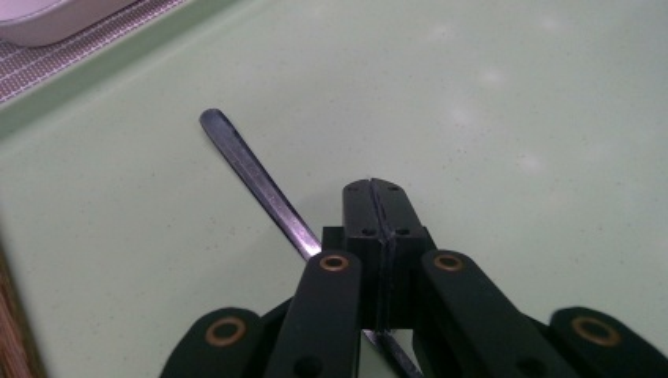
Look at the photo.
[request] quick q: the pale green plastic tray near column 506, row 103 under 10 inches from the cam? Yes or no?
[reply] yes
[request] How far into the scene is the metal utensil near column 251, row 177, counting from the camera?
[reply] around 5.0 inches
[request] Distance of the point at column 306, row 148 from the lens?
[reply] around 5.3 inches
